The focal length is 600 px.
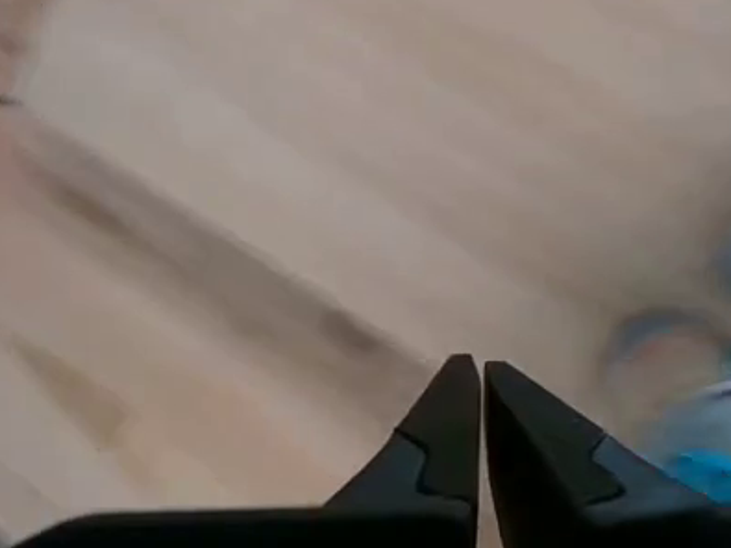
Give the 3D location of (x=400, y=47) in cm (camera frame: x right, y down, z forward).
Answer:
(1.6, -9.9, 26.2)

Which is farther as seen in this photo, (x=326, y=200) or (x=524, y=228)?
(x=326, y=200)

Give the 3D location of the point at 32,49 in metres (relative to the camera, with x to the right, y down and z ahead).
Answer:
(-0.169, -0.115, 0.327)

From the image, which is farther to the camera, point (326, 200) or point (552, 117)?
point (326, 200)

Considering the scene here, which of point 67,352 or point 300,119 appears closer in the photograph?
point 300,119

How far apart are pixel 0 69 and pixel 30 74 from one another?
0.085 m

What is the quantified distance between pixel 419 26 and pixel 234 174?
0.358 ft

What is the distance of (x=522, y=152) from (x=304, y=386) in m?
0.174

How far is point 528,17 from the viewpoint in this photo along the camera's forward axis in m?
0.243

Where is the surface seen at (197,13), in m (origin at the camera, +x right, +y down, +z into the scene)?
(-0.079, -0.124, 0.295)

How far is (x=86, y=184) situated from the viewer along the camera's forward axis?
0.376 metres

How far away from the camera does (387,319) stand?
269 millimetres

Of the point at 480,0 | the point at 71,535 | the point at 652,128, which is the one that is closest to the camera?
the point at 71,535

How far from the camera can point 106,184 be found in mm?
372

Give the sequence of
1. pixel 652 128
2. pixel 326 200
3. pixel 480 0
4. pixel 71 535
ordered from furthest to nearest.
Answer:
pixel 326 200
pixel 480 0
pixel 652 128
pixel 71 535

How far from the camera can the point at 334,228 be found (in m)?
0.277

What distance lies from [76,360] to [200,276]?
0.334ft

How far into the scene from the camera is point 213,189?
0.296 m

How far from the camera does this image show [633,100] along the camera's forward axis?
229 mm

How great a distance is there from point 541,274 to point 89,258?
0.272 meters

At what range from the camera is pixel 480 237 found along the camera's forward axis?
0.254m

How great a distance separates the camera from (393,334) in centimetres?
26.9

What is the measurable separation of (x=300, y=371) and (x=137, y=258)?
0.119 meters
